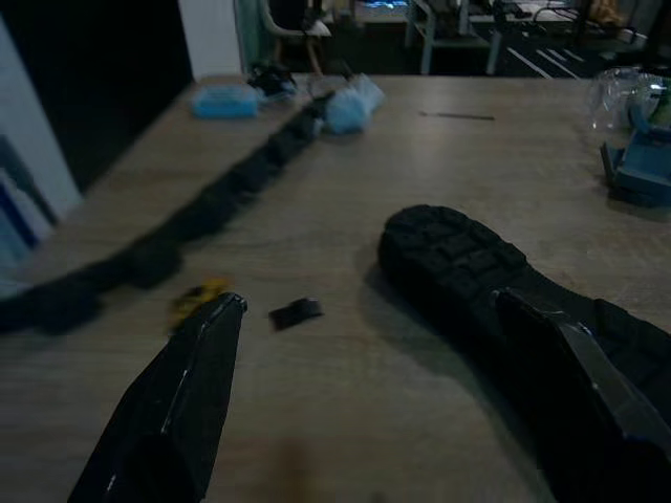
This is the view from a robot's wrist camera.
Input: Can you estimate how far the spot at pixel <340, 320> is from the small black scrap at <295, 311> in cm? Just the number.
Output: 3.2
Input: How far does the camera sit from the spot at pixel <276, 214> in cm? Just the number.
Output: 39.0
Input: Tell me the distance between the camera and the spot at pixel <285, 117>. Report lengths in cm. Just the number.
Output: 57.3
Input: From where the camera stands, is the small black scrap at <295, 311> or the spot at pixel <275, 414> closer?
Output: spot at pixel <275, 414>
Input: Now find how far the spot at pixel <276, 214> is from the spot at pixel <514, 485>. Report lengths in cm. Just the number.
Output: 27.5
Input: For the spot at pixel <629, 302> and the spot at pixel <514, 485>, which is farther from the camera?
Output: spot at pixel <629, 302>
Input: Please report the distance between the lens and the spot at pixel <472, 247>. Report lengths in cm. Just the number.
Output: 29.3
